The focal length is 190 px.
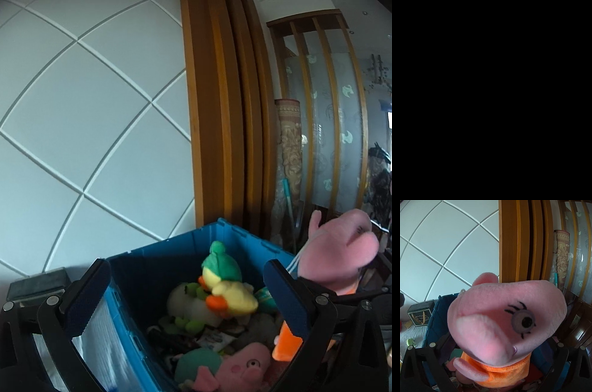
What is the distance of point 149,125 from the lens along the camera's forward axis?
0.66 m

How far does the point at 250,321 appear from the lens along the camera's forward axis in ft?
1.18

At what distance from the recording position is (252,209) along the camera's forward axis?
89.6 centimetres

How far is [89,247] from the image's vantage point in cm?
61.0

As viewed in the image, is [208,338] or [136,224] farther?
[136,224]

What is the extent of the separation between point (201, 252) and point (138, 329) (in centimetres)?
38.0

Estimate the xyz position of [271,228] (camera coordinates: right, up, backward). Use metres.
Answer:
(0.465, -0.194, -1.065)

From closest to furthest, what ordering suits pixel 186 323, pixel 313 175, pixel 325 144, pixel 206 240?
pixel 186 323 < pixel 206 240 < pixel 325 144 < pixel 313 175

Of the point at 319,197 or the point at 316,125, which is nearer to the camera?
the point at 316,125

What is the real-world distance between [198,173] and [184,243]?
0.29 metres

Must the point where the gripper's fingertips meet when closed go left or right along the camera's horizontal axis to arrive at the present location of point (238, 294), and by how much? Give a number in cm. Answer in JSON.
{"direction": "right", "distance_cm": 10.1}

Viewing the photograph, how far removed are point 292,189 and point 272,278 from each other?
3.764ft

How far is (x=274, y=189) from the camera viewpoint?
1008 mm

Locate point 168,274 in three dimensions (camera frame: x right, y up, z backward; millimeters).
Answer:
(-84, -243, -535)

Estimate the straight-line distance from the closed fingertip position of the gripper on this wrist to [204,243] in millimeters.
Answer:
489

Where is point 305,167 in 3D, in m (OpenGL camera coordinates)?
(0.826, 0.223, -1.222)

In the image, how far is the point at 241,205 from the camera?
834mm

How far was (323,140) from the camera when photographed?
1083 millimetres

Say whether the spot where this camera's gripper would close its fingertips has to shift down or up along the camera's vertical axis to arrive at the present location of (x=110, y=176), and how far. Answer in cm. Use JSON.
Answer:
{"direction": "up", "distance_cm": 11.4}

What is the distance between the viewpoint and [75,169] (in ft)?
1.76

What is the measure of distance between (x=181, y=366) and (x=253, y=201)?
0.77 m

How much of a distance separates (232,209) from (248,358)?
2.050ft

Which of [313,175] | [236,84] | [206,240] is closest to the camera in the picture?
[206,240]

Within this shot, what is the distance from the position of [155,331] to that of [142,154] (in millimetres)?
603

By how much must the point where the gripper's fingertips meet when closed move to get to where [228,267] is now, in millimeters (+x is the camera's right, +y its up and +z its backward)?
(86, -130, -293)

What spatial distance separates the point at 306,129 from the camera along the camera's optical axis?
1138mm

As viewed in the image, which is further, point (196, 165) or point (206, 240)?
point (196, 165)
